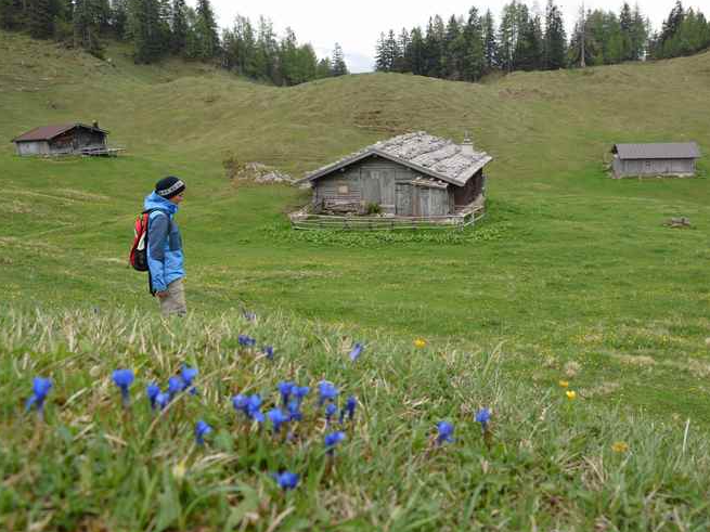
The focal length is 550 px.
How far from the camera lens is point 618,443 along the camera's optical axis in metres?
3.60

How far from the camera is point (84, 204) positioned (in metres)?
44.4

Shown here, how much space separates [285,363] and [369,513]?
1.63 m

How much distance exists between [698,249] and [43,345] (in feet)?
95.5

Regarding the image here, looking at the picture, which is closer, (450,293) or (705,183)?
(450,293)

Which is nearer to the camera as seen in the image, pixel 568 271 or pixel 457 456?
pixel 457 456

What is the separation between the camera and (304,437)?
2.83 meters

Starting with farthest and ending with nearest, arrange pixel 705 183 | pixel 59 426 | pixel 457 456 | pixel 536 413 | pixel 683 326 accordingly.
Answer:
pixel 705 183
pixel 683 326
pixel 536 413
pixel 457 456
pixel 59 426

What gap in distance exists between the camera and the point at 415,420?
346cm

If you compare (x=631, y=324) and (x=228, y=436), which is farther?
(x=631, y=324)

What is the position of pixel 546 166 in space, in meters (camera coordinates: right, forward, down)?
(22.90, 65.35, -11.92)

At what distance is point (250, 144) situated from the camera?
7100 centimetres

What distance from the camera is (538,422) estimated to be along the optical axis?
12.6 ft

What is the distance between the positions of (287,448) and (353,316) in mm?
14341

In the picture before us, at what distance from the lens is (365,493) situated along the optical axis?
8.33ft

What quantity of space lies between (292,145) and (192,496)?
69896 mm

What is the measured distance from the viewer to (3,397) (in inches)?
97.4

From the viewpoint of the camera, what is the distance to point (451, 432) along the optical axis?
11.0 feet

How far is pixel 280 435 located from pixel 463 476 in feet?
3.35

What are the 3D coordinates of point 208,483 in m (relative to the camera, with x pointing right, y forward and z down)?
(-0.61, 2.31, 0.91)

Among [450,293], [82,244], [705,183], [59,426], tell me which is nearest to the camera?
[59,426]

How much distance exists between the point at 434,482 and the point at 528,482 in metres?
0.61

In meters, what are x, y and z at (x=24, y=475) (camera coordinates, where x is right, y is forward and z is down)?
(-1.21, 2.03, 0.76)
